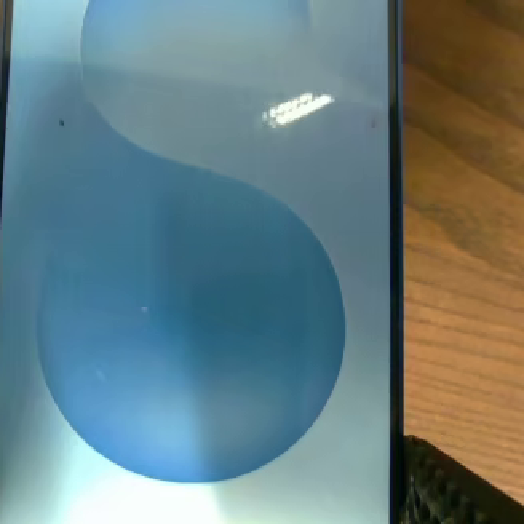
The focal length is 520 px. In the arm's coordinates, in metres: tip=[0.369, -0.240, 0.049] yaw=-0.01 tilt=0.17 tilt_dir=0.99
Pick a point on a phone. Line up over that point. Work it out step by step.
Phone: pixel (192, 288)
Spot straight below the gripper: (184, 471)
Error right in the picture ≈ 0.002 m
Error up in the picture ≈ 0.034 m
Picture right, in the arm's axes = (cos(yaw), sin(yaw)) = (cos(-0.01), sin(-0.01)) = (1.000, -0.010)
Picture up, in the arm's axes = (-sin(yaw), cos(yaw)) = (0.010, 1.000)
Move = error right · picture right + error up · picture up = 0.002 · (1.000, -0.010) + 0.034 · (0.010, 1.000) = (0.002, 0.034) m
New position = tip + move = (0.369, -0.240) + (0.002, 0.034) = (0.371, -0.206) m
Length of the move = √(0.002² + 0.034²) = 0.034 m
Already lined up (within 0.02 m)? 0.034 ≥ 0.02, so no
